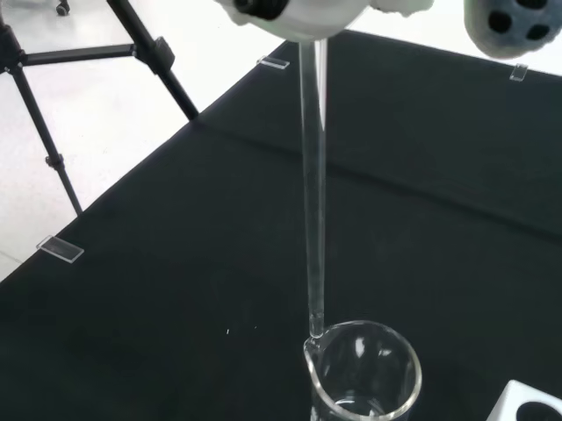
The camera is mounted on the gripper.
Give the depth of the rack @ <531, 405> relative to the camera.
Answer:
0.324 m
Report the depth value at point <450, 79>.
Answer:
0.767 m
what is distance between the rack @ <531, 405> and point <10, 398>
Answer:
0.375 m
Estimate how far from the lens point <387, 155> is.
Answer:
0.640 m
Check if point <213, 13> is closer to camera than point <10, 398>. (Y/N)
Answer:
N
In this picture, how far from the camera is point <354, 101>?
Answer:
0.729 m
